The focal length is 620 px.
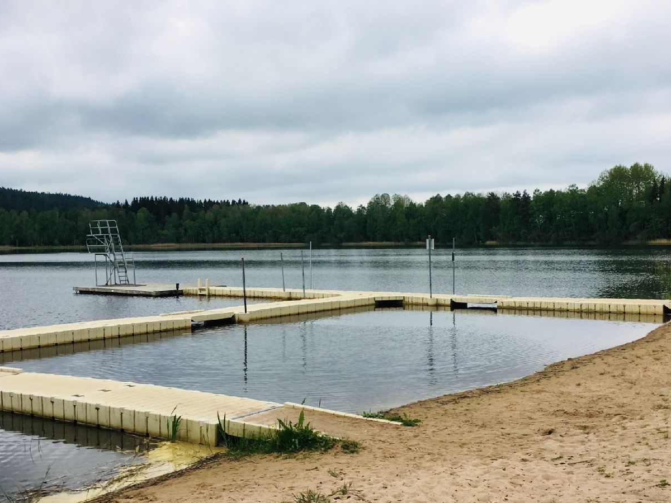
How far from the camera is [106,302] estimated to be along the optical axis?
102 feet

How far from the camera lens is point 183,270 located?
204 ft

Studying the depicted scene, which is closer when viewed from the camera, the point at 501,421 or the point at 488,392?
the point at 501,421

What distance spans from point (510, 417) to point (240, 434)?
11.3ft

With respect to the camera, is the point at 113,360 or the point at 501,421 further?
the point at 113,360

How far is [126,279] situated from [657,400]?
32651 millimetres

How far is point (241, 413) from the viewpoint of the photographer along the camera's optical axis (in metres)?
8.05

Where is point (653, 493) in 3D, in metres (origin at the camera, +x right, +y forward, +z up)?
(2.53, 4.92, -1.92)

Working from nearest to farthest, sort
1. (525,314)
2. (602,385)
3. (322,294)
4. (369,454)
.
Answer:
(369,454)
(602,385)
(525,314)
(322,294)

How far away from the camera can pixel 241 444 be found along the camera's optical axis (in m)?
7.30

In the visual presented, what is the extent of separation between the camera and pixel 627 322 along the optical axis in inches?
778

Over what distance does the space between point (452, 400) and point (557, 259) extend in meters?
57.7

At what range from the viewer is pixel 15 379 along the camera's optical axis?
10.9 metres

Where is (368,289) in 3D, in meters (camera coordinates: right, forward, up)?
(1.94, 36.82, -2.23)

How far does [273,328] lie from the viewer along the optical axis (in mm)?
19901

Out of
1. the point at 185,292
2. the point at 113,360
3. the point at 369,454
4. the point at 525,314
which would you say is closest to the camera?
the point at 369,454

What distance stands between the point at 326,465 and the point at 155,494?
1.63 meters

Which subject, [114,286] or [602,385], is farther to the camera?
[114,286]

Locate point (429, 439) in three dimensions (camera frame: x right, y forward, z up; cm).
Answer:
(107, 707, -214)

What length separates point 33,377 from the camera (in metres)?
11.0

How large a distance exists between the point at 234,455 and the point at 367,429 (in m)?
1.58

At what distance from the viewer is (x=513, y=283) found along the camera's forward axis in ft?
126

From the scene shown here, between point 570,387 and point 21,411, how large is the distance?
854 centimetres
